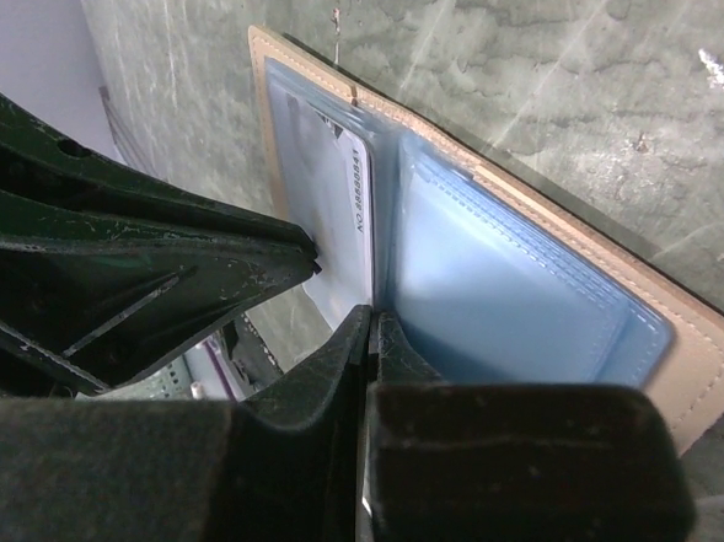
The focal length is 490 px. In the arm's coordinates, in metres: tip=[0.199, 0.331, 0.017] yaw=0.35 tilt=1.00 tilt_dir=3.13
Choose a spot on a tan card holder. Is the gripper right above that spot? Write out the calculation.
Tan card holder: pixel (709, 364)
Spot straight below the gripper: (400, 302)
Gap right in the image ≈ 0.082 m
Gap up in the image ≈ 0.044 m (measured parallel to the ground, though from here the point appears below the landing spot)
Image right, in the arm's axes = (cos(yaw), sin(yaw)) = (cos(0.35), sin(0.35)) = (0.939, 0.343)
Image up, in the arm's axes = (-sin(yaw), cos(yaw)) = (-0.343, 0.939)
Move = gap right * image right + gap up * image up = 0.082 * (0.939, 0.343) + 0.044 * (-0.343, 0.939) = (0.062, 0.069) m
New position = tip + move = (0.199, 0.331) + (0.062, 0.069) = (0.261, 0.400) m
Distance to move = sqrt(0.062^2 + 0.069^2) = 0.093 m
Lined up (within 0.02 m)? 0.093 >= 0.02, so no
